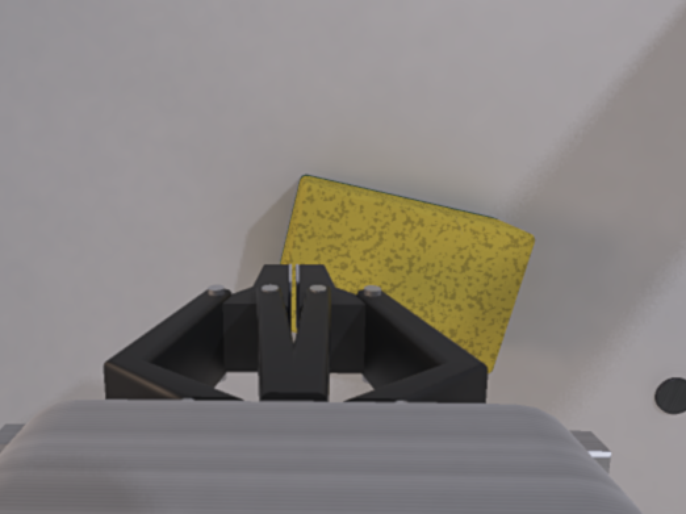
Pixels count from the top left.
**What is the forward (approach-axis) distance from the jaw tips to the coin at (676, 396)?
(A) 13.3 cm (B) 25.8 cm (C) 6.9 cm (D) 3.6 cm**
C

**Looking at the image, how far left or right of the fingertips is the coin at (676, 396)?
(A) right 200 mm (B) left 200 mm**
A

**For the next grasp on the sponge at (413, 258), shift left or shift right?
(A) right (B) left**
A

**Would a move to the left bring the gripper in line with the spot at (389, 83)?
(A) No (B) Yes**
A

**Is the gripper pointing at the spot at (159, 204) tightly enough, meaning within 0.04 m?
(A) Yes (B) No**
B

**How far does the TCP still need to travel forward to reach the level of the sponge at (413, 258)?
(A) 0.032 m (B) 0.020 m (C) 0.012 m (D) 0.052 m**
A

